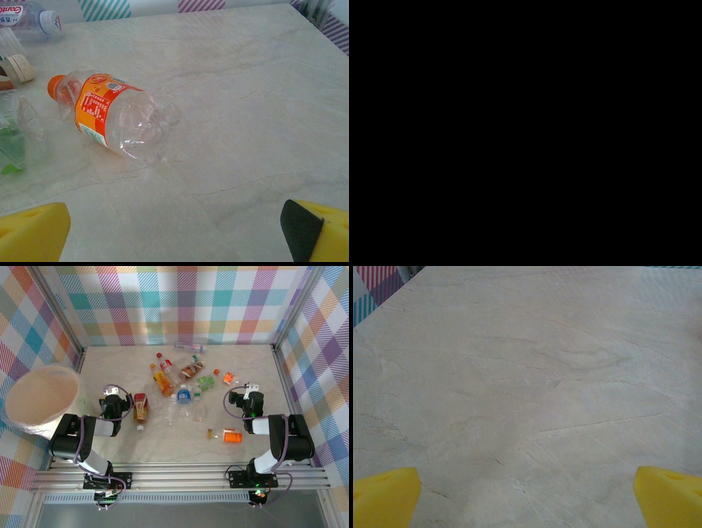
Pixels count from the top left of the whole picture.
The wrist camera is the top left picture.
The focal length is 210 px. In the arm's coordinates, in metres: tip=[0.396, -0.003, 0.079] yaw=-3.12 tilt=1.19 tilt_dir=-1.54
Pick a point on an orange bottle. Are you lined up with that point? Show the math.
Orange bottle: at (108, 118)
Spot straight below the gripper: (179, 251)
Error right in the picture ≈ -0.048 m
Error up in the picture ≈ 0.078 m
Picture right, in the arm's axes = (cos(yaw), sin(yaw)) = (cos(-3.12), sin(-3.12)) = (-1.000, -0.022)
Picture up, in the arm's axes = (-sin(yaw), cos(yaw)) = (0.022, -1.000)
Move = error right × picture right + error up × picture up = -0.048 × (-1.000, -0.022) + 0.078 × (0.022, -1.000) = (0.050, -0.077) m
New position = tip + move = (0.396, -0.003) + (0.050, -0.077) = (0.446, -0.080) m
Distance to move = √(0.050² + (-0.077)²) = 0.092 m
Lined up (within 0.02 m)? 0.092 ≥ 0.02, so no
